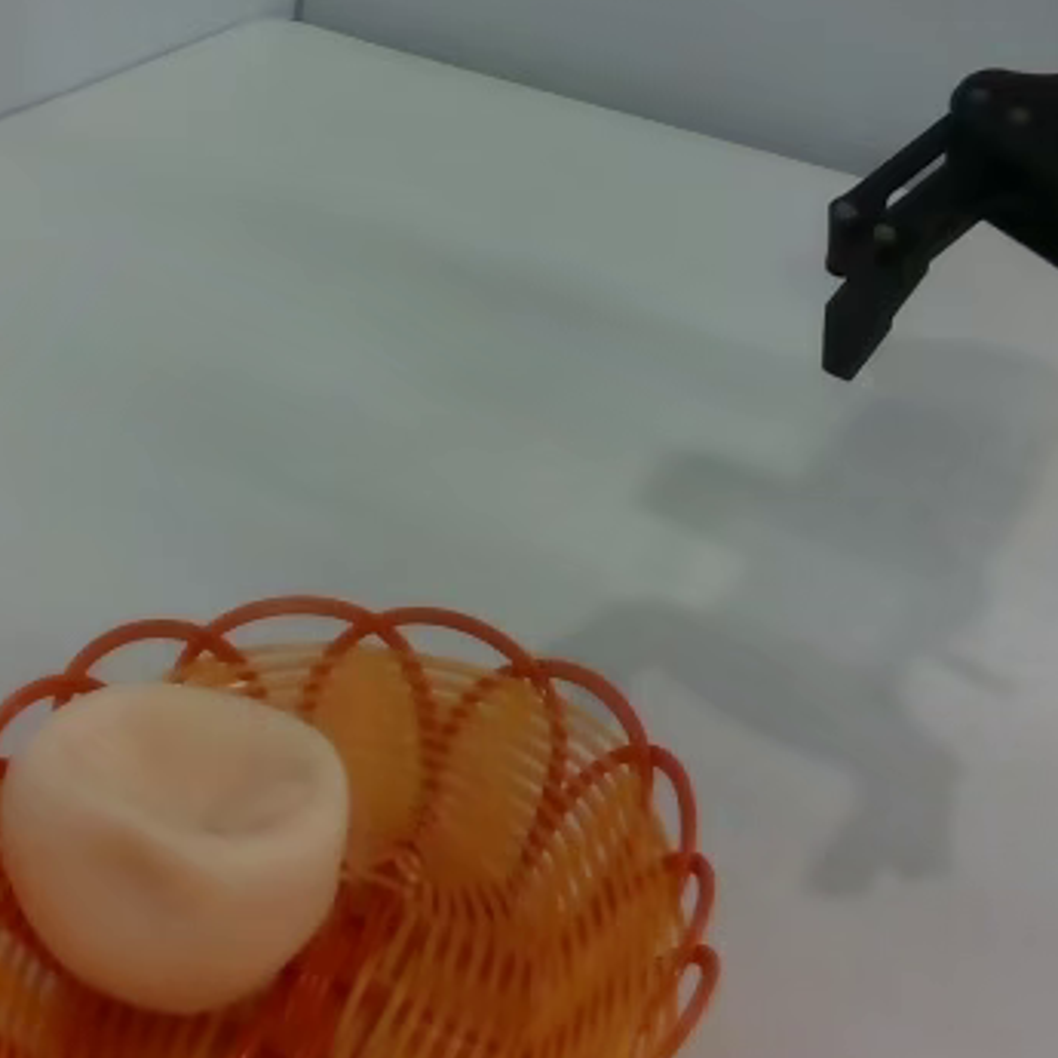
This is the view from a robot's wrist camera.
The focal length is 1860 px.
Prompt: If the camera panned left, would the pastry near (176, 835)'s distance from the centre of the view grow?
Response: No

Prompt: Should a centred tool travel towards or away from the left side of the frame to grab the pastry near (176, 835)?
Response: Towards

